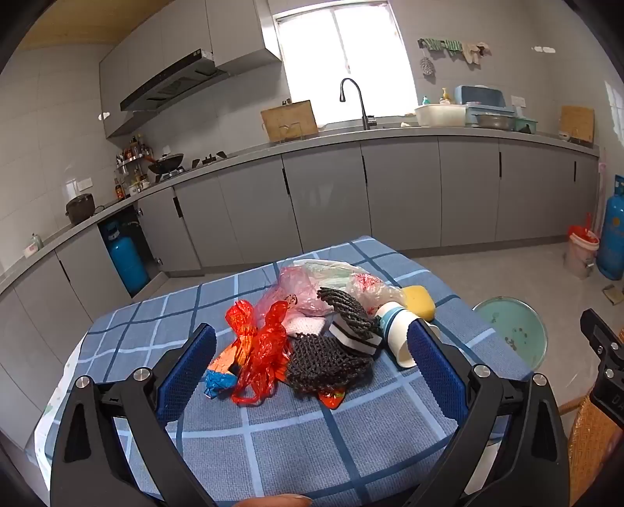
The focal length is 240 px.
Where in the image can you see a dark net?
(323,360)

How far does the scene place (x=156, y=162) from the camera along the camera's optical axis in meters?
1.463

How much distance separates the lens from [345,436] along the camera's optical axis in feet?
0.702

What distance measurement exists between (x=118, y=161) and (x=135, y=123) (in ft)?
1.332

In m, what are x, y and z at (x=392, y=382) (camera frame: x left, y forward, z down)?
(-0.107, 0.266, 0.162)

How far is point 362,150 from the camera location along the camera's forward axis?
3.690 ft

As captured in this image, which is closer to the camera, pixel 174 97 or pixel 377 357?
pixel 377 357

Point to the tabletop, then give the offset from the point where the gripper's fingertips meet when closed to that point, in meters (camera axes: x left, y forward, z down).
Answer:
(273, 440), offset (0.042, 0.091, 0.183)

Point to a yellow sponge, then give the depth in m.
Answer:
[419, 302], 0.349 m

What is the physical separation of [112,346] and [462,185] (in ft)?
5.265

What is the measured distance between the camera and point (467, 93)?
1.068 meters

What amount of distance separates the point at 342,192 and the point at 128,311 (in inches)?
44.06

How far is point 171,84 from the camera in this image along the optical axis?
1.293 metres

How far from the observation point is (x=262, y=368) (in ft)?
0.978

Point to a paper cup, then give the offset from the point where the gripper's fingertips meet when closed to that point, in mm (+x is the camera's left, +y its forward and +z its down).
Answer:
[397, 331], offset (-115, 155, 62)

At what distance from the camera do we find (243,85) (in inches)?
58.97

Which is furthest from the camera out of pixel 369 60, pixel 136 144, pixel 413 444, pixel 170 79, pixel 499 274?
pixel 136 144

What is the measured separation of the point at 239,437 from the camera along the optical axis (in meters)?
0.226

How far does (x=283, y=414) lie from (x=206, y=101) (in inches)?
85.55

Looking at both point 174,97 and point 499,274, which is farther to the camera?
point 174,97

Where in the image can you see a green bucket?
(510, 331)

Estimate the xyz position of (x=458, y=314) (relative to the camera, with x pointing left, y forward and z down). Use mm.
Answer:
(-244, 334, 95)

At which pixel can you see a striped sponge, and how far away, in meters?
(347, 338), 0.287 meters
